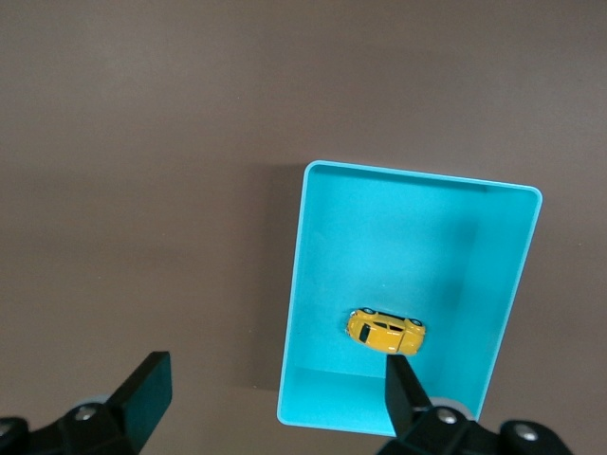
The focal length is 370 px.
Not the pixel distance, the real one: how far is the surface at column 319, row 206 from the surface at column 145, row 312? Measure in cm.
Best guess: 29.1 centimeters.
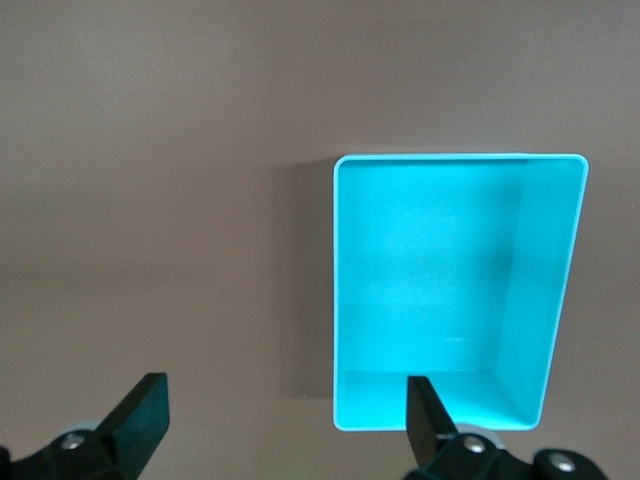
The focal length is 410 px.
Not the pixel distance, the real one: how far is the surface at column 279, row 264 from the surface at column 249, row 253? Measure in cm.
Best guess: 4.0 centimeters.
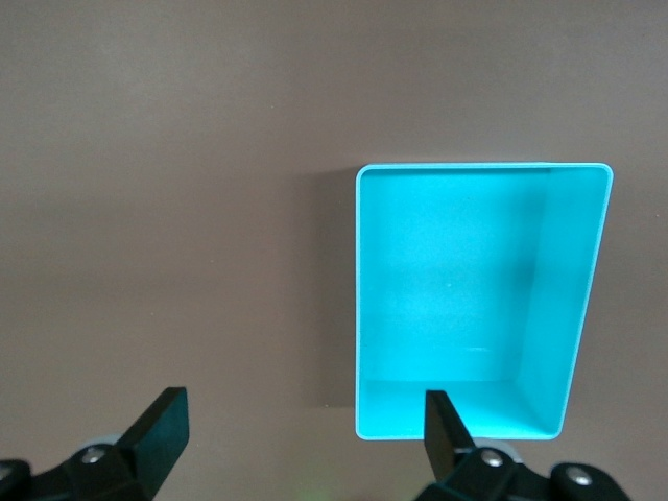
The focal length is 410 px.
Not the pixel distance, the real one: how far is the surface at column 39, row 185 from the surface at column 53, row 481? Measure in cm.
Best guess: 50.9 centimeters.
